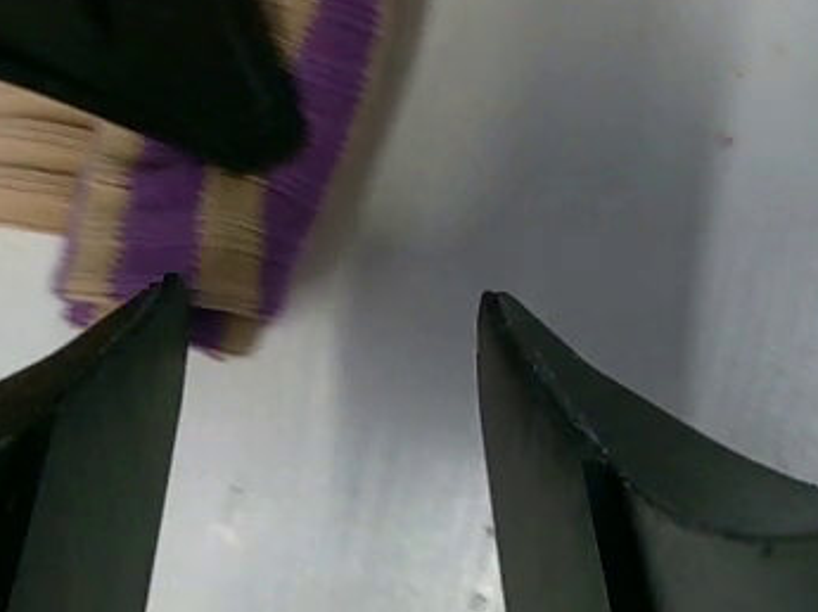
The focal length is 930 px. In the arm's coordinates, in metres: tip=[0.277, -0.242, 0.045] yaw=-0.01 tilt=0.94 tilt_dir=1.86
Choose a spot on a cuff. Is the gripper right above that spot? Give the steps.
Cuff: pixel (302, 29)
Going straight down, the gripper lands at: (407, 291)
Offset right in the picture ~ -0.006 m
Offset up in the picture ~ 0.045 m
Picture right, in the arm's axes = (cos(yaw), sin(yaw)) = (cos(-0.01), sin(-0.01)) = (1.000, -0.010)
Picture up, in the arm's axes = (-sin(yaw), cos(yaw)) = (0.010, 1.000)
Move = offset right * picture right + offset up * picture up = -0.006 * (1.000, -0.010) + 0.045 * (0.010, 1.000) = (-0.006, 0.045) m
Goal = tip + move = (0.277, -0.242) + (-0.006, 0.045) = (0.271, -0.197) m
Distance to move = sqrt((-0.006)**2 + 0.045**2) = 0.045 m
Lined up (within 0.02 m)? 0.045 >= 0.02, so no
